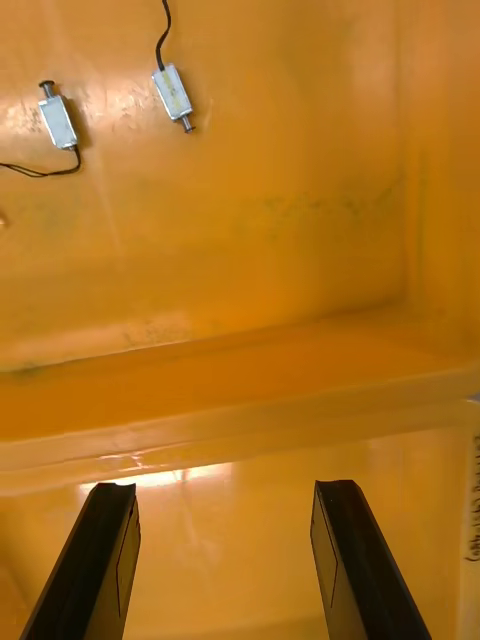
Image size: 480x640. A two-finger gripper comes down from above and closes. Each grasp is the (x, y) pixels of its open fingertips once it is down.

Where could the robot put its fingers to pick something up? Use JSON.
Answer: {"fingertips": [[145, 116], [208, 83]]}

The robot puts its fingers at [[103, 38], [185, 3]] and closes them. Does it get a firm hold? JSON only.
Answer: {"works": false, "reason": "misses"}

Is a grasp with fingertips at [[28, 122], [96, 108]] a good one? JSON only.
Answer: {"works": true}

